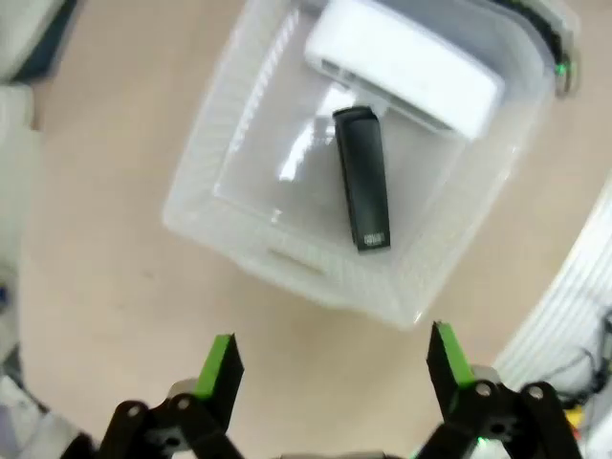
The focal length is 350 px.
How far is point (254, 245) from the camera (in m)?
0.264
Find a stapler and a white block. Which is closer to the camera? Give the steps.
Stapler: pixel (363, 191), depth ≈ 27.4 cm
White block: pixel (406, 62), depth ≈ 20.4 cm
Comparison: 20.4 < 27.4
Answer: white block
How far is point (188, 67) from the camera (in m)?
0.277
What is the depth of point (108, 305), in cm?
35.7
